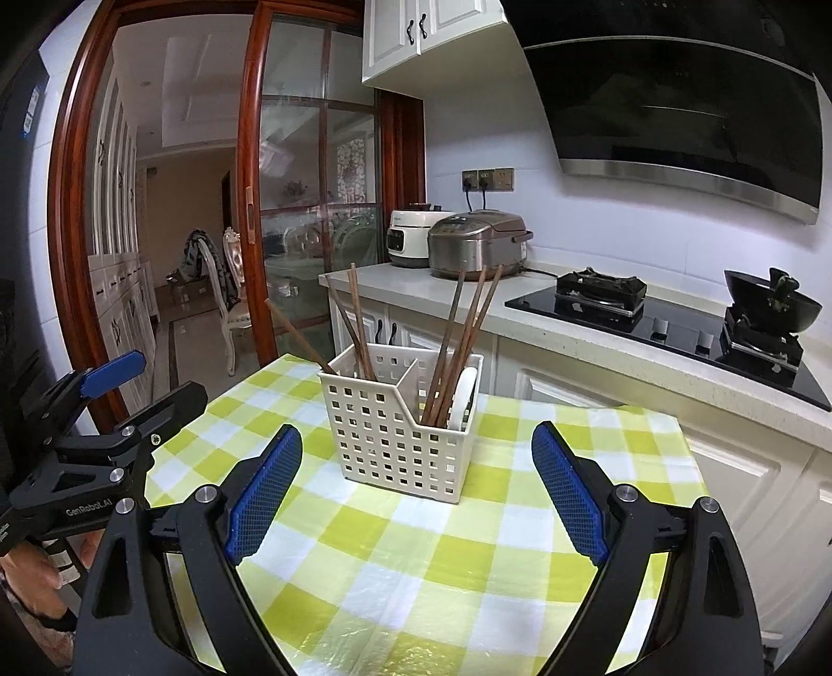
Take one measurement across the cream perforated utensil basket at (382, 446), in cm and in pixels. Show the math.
Physical size ≈ 16.1 cm
Edge pixels: (387, 488), (403, 347)
Size in pixels = √((403 - 387)² + (488 - 347)²) = 142 px
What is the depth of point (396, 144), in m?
1.347
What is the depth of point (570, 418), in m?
0.454
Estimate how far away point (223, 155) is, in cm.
387.7
